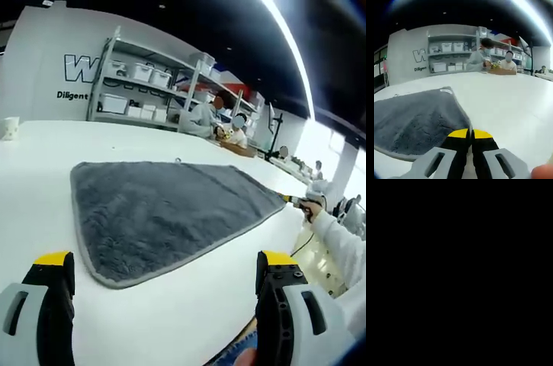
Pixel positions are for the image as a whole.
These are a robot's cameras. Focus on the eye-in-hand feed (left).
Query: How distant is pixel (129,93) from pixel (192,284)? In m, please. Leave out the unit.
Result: 2.9
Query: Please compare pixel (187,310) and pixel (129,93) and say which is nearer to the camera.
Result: pixel (187,310)
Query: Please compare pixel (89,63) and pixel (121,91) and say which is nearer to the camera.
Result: pixel (89,63)
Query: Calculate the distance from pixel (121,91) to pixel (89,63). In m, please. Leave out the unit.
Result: 0.8
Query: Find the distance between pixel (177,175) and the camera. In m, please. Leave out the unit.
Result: 0.4
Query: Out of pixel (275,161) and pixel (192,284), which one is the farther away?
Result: pixel (275,161)
